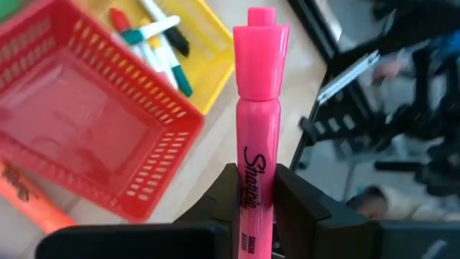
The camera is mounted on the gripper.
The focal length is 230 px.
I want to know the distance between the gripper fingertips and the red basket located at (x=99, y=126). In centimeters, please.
17.6

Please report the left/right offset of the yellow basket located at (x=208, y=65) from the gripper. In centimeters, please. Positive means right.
-4.2

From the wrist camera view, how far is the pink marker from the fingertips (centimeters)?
6.1

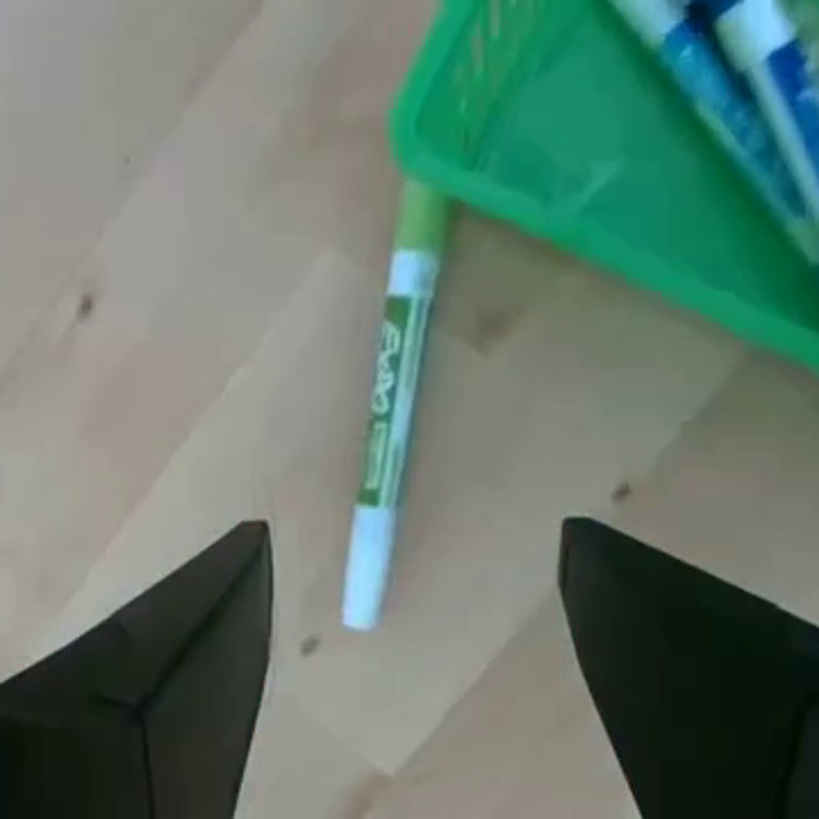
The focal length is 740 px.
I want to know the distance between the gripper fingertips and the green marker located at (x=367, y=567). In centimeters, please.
6.5

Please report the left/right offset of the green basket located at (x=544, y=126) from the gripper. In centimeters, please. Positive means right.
3.5

